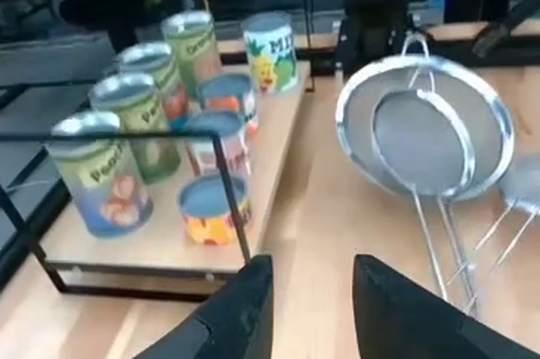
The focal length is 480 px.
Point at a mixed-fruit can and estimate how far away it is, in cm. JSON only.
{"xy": [267, 31], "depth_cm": 58.9}
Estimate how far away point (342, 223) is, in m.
0.486
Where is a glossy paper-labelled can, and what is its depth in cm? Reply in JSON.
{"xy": [95, 163], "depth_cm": 40.4}
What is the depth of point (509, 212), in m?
0.463
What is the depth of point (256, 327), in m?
0.072
